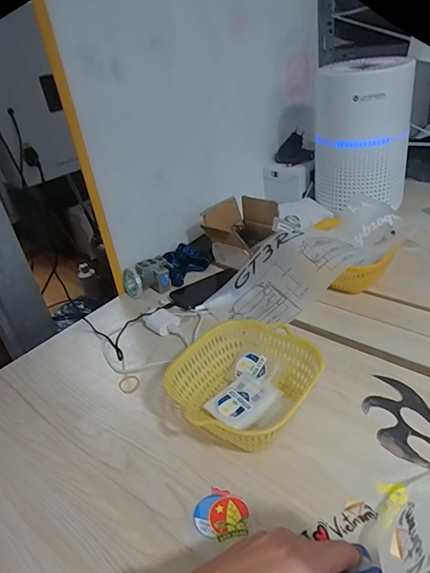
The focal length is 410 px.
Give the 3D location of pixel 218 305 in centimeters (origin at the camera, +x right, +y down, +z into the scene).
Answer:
(0.7, 3.3, 72.5)

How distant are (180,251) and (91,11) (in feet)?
1.44

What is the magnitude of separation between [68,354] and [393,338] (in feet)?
1.67

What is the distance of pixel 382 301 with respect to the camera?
0.69 m

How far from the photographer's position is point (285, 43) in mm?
1076

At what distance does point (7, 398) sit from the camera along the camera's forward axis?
1.981 feet

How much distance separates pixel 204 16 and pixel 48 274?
3.521 feet

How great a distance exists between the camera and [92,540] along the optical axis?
1.367ft

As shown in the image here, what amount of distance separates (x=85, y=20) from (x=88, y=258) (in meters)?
1.59

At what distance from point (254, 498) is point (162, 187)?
645mm

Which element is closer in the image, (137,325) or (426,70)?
(137,325)

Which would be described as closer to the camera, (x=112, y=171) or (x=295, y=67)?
(x=112, y=171)

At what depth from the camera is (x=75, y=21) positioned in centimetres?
63.7

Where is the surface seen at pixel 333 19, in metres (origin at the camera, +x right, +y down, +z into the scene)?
(0.339, -0.763, 1.178)

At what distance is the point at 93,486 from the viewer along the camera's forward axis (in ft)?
1.53

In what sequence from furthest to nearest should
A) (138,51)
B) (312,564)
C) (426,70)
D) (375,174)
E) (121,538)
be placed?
(426,70) > (375,174) > (138,51) > (121,538) > (312,564)

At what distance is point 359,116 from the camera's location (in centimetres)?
87.2

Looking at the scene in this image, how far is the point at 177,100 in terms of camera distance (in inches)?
34.25

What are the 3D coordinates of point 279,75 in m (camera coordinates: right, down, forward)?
(0.167, -0.550, 1.077)

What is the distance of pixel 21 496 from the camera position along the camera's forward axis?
0.47m

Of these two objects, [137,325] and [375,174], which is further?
[375,174]

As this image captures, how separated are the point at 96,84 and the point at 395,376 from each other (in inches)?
25.23

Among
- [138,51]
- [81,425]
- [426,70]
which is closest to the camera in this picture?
[81,425]
